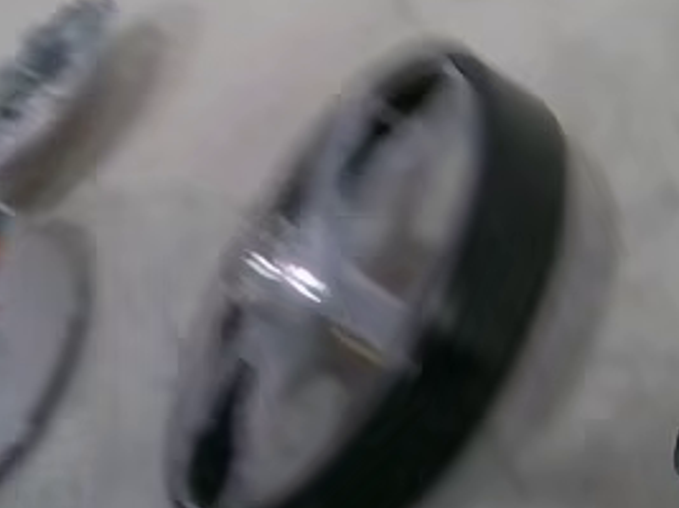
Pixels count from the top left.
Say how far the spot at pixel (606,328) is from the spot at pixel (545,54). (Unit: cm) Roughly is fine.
7cm.
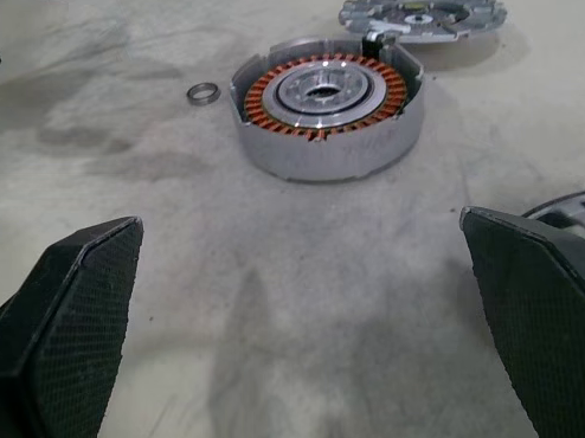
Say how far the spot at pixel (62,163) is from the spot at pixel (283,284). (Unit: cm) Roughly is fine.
15cm.
